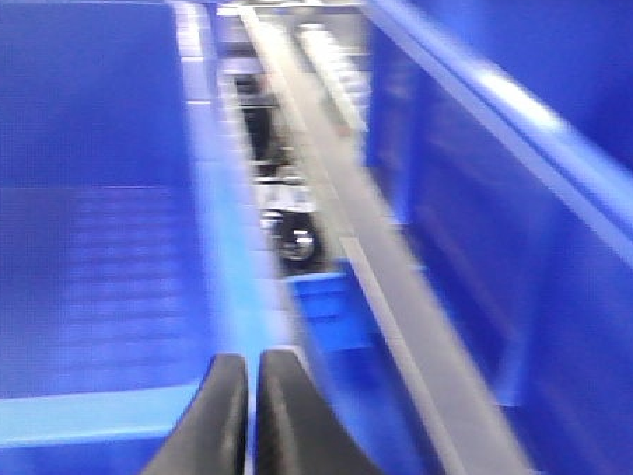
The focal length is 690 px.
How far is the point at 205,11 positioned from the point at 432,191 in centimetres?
22.2

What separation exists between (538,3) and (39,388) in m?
0.501

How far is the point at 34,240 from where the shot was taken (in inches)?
19.75

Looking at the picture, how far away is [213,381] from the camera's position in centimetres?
10.2

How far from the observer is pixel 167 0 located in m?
0.510

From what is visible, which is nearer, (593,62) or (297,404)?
(297,404)

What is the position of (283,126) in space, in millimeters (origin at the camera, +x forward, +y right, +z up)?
(708, -34, 114)

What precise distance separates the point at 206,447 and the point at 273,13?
109.8 cm

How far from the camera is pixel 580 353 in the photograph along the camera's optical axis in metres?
0.329

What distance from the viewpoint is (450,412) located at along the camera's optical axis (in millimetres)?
376

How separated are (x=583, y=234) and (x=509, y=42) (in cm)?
35.4

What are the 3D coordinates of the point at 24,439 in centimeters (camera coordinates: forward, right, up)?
(16.3, -7.1, -4.9)

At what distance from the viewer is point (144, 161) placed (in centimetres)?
56.7

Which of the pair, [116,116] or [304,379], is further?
[116,116]

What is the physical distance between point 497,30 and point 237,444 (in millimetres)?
586

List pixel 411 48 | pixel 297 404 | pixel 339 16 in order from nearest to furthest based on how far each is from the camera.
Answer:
pixel 297 404
pixel 411 48
pixel 339 16

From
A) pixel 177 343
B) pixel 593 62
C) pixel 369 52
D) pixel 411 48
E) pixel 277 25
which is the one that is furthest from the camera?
pixel 277 25

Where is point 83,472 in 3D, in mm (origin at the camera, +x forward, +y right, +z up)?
(172, -59, -60)

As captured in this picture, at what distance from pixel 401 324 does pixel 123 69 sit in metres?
0.288

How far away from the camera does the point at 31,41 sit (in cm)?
50.2

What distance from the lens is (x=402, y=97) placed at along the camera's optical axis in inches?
21.17

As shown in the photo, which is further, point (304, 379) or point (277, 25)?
point (277, 25)

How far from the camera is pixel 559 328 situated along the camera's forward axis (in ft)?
1.125
